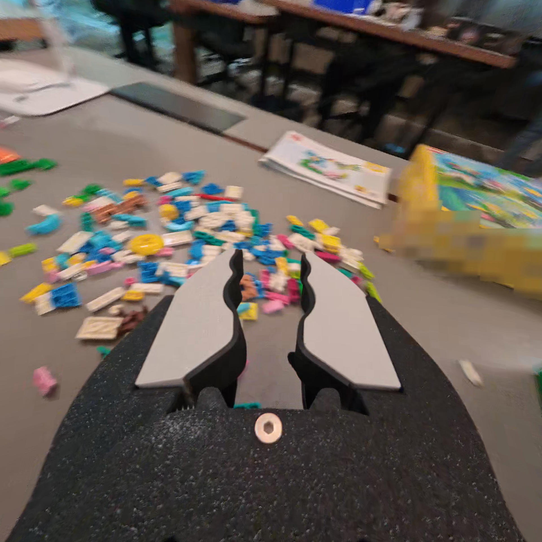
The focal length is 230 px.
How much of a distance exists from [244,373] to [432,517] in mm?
144

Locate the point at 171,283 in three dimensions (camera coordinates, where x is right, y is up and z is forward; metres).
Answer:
(-0.090, -0.012, 0.205)

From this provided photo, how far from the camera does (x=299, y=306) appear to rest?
8.38 inches

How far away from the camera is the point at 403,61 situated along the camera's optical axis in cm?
111.8

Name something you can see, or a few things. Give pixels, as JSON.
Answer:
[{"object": "yellow set box", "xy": [469, 211]}]

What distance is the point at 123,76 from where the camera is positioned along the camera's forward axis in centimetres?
50.1

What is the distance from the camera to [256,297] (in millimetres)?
210

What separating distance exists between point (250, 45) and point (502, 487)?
116.07 inches

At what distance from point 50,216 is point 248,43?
8.830ft

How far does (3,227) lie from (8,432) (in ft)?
0.618

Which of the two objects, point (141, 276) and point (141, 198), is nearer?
point (141, 276)

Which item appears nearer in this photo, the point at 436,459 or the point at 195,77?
the point at 436,459

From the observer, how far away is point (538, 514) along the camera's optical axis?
144mm

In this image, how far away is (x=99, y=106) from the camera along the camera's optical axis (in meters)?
0.396

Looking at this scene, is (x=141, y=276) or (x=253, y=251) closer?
(x=141, y=276)

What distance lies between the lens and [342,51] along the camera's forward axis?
3.877 feet

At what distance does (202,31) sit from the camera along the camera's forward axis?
1.397 m

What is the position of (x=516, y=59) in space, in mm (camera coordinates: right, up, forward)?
(2616, 2252, 2421)
